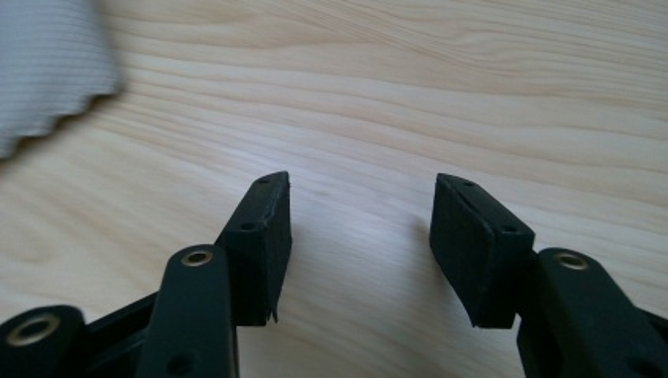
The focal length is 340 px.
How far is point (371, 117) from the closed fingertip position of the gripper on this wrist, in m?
0.04

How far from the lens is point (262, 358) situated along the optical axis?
0.308ft

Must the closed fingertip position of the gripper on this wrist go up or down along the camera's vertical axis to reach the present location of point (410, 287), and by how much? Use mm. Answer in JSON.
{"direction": "down", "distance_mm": 23}

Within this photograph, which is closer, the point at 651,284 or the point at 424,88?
the point at 651,284

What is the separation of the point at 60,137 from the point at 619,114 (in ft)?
0.71

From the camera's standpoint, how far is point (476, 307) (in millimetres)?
72

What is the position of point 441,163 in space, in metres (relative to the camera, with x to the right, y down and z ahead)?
(0.039, -0.009, 0.124)

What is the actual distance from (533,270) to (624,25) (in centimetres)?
16.2

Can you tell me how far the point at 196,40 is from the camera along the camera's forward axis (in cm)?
15.6

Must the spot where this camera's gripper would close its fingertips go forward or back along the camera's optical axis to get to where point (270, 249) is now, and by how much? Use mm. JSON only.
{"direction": "back", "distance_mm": 41}

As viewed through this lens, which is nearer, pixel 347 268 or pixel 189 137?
pixel 347 268

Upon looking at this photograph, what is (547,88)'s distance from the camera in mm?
140

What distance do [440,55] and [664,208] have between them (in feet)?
0.32

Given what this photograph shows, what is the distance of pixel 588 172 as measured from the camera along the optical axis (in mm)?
121

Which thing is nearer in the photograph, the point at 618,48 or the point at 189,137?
the point at 189,137

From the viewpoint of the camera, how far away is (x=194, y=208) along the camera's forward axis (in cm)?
11.6

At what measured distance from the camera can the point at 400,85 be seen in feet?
0.46

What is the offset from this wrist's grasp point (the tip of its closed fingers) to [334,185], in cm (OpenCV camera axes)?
(-0.8, -0.8, 0.7)

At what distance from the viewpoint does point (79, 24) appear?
0.16m

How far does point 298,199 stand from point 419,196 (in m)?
0.04

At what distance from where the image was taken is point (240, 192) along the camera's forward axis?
0.12m

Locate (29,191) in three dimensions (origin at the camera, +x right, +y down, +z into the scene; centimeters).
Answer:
(-10.7, 0.1, 11.9)

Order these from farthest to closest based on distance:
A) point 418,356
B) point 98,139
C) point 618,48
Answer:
point 618,48 > point 98,139 > point 418,356

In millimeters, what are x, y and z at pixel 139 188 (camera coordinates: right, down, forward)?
(-68, 0, 119)

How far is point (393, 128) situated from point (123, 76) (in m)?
0.12

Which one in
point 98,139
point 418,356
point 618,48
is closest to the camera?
point 418,356

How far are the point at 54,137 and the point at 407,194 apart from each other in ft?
0.44
